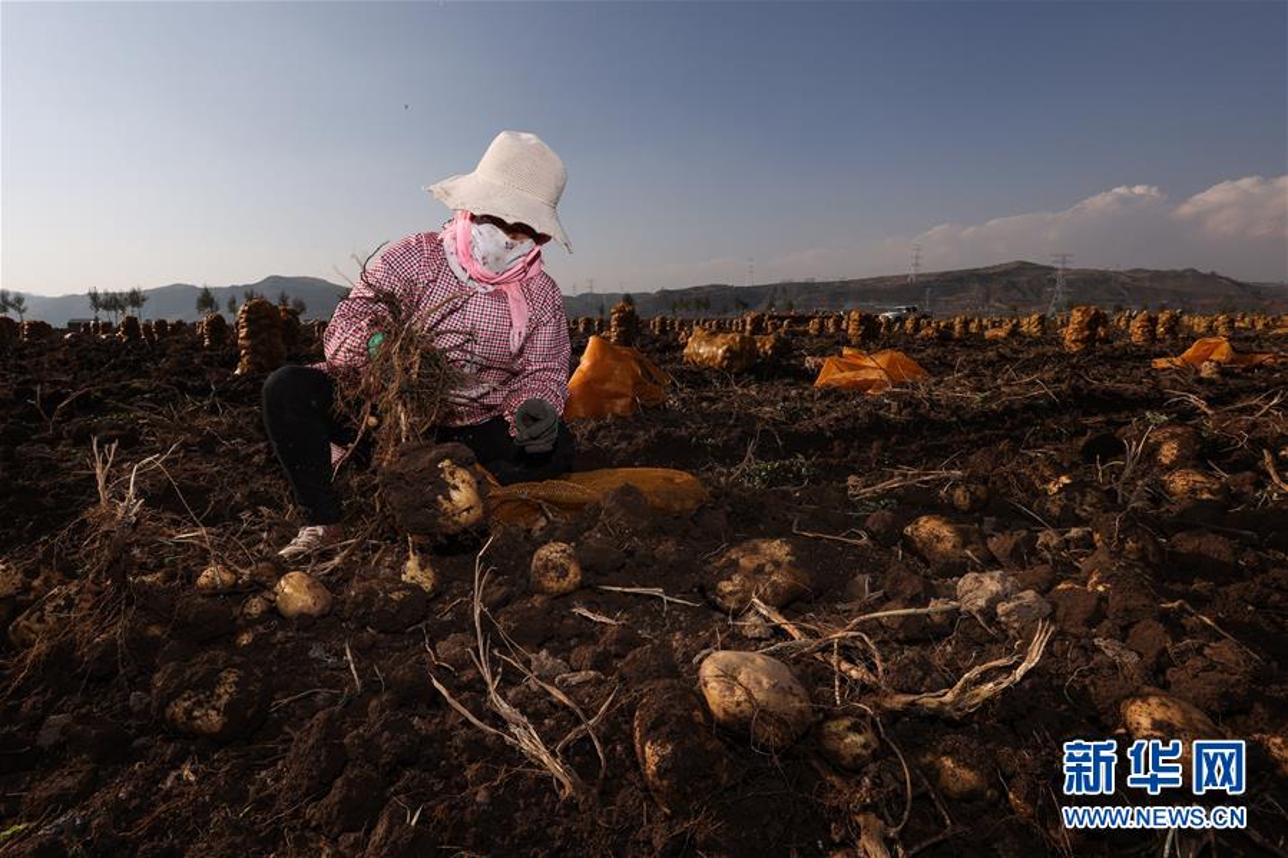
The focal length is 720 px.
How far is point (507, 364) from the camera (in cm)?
174.6
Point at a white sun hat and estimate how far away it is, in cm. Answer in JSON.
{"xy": [512, 185], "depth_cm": 156.3}
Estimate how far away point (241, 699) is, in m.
1.018
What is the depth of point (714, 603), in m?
1.230
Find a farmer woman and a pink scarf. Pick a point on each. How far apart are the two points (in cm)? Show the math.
Farmer woman: at (464, 324), depth ≈ 164.3 cm
Pink scarf: at (499, 280), depth ≈ 165.6 cm
Difference across the image ≈ 12.8 cm
Depth difference = 165.6 − 164.3 = 1.3 cm
Distance = √(difference across the image² + depth difference²) = √(12.8² + 1.3²) = 12.9 cm
